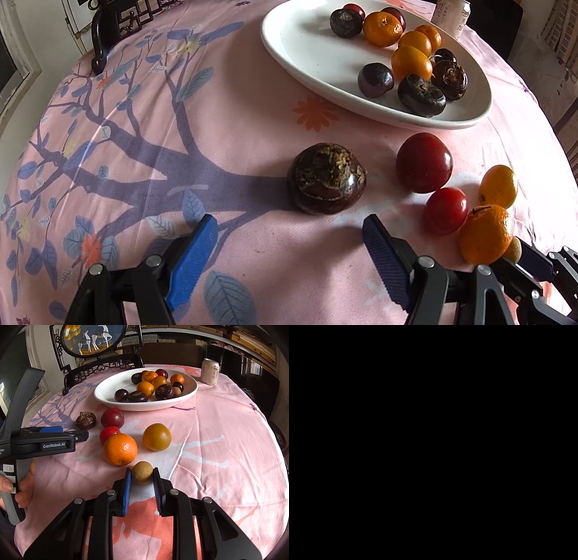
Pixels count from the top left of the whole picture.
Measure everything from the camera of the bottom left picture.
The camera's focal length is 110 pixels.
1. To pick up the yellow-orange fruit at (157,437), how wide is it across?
37 millimetres
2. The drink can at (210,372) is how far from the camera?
257 millimetres
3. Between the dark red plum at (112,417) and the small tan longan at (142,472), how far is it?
97 millimetres
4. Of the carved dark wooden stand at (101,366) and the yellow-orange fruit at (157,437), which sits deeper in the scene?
the carved dark wooden stand
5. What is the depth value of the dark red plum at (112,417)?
161 millimetres
